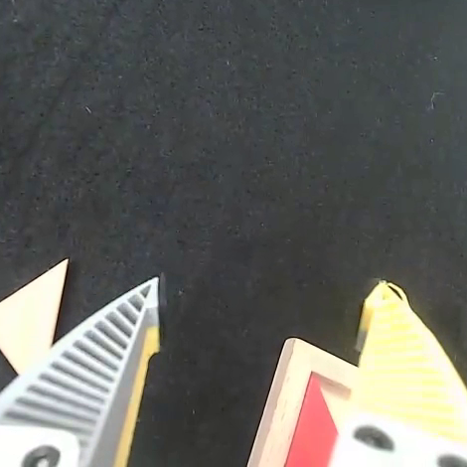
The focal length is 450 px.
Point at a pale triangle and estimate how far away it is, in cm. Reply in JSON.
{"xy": [32, 312], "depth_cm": 15.8}
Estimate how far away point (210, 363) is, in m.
0.176
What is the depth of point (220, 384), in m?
0.174
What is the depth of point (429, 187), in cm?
24.0
